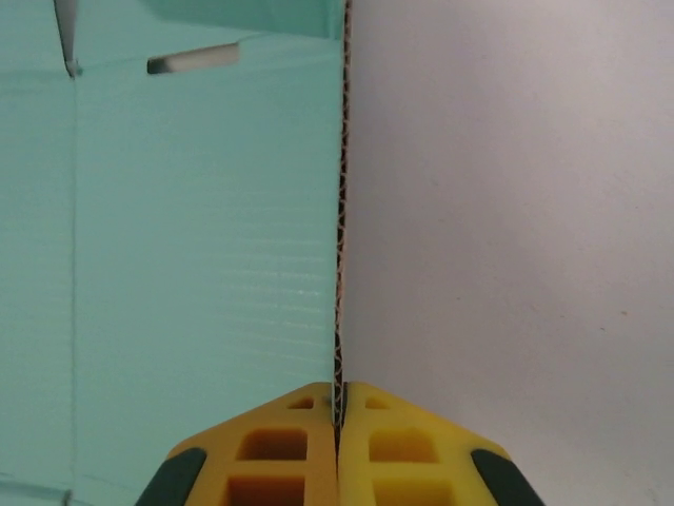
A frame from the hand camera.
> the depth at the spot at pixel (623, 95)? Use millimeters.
108 mm
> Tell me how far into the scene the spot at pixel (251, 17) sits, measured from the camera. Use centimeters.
12.8 cm
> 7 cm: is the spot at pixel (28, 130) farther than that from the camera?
yes
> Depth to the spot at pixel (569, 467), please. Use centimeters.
11.3 cm
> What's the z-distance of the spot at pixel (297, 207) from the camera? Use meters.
0.128 m
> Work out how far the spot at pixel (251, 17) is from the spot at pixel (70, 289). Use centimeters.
11.3 cm
